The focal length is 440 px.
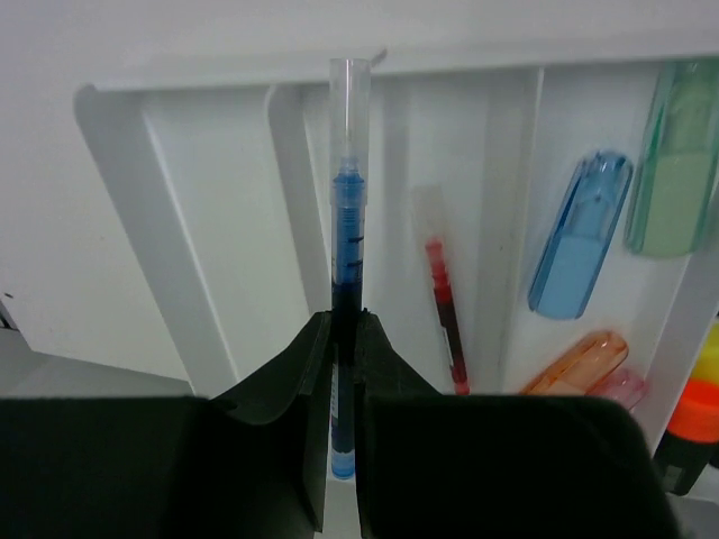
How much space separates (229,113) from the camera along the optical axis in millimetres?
218

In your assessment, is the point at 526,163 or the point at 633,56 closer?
the point at 633,56

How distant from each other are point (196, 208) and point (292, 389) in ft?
0.656

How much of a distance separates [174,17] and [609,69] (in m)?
0.187

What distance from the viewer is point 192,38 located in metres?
0.203

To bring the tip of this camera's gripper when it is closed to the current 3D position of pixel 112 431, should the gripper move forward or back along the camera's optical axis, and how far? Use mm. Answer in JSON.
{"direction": "back", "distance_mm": 117}

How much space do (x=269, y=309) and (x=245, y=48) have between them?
154 mm

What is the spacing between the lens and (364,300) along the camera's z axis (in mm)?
260

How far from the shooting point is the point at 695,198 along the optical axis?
0.577 ft

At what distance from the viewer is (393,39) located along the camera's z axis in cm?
18.3

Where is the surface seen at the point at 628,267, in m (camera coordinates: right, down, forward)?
(0.127, -0.001, 0.209)

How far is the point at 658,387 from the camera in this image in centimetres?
22.7

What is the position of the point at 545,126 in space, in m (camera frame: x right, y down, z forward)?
(0.076, -0.060, 0.183)

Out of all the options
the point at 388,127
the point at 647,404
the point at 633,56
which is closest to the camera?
the point at 633,56

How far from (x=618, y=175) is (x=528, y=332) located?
0.322ft

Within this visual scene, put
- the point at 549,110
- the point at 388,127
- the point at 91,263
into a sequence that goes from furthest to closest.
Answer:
the point at 91,263 > the point at 388,127 > the point at 549,110

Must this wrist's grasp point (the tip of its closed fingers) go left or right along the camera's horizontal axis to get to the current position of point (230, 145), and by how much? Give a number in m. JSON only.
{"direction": "left", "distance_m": 0.062}

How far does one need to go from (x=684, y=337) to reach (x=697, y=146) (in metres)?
0.091

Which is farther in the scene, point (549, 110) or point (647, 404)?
point (647, 404)

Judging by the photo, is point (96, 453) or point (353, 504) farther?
point (353, 504)

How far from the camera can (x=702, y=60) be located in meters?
0.154

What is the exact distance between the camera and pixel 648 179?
178 millimetres

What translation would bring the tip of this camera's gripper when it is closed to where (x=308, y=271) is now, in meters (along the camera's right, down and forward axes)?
(-0.022, -0.018, 0.076)

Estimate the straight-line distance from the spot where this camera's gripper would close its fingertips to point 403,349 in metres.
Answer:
0.133

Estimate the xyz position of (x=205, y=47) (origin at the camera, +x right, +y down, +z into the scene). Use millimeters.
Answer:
(-74, -104, 204)

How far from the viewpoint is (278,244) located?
10.08 inches

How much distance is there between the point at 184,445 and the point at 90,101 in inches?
8.38
